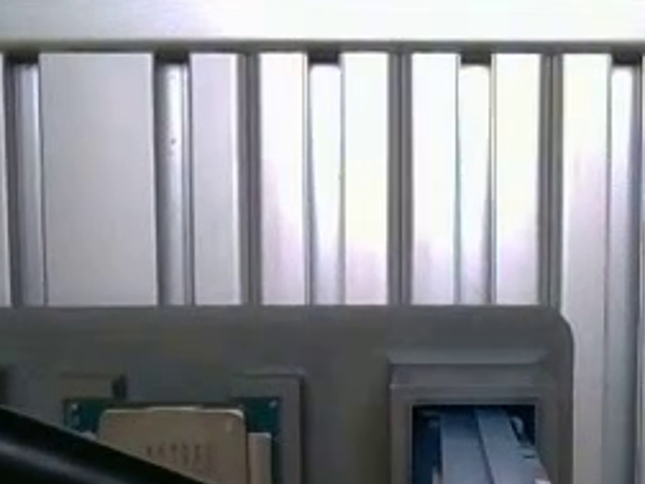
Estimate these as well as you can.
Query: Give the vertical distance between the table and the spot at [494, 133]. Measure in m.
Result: Its height is 0.000 m.
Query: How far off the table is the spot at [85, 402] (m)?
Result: Its height is 0.019 m.
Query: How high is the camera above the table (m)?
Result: It's 0.270 m up.
